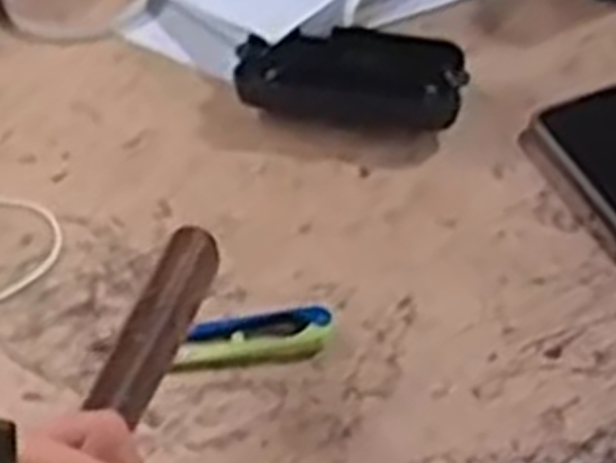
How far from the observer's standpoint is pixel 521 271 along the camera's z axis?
0.639 metres

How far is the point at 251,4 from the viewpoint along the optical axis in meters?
0.731

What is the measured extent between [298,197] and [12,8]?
0.664ft

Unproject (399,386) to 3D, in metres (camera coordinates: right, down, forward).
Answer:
(0.038, 0.064, 0.592)

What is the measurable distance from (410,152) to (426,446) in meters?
0.169

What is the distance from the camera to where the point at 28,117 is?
707mm

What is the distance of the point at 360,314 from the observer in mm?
621

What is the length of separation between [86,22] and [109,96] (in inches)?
2.27

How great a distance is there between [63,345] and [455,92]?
228mm

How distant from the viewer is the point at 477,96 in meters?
0.708

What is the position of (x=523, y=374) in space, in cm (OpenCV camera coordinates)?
(9.1, 6.0, 59.7)

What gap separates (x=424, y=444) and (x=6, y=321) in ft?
0.622

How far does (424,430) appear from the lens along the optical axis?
578mm

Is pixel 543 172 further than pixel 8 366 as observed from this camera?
Yes

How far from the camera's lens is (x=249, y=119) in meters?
0.701

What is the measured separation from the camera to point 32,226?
0.657 m

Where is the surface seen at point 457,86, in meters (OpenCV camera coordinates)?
(0.073, -0.070, 0.698)

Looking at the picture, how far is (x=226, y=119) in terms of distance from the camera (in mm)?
702

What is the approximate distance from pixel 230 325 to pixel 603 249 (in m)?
0.174

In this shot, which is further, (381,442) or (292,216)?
(292,216)
